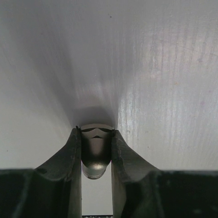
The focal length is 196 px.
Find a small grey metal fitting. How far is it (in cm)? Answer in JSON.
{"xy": [96, 152], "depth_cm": 13.3}
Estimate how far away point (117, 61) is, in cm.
10.7
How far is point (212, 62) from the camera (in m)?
0.106
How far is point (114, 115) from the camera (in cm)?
14.1
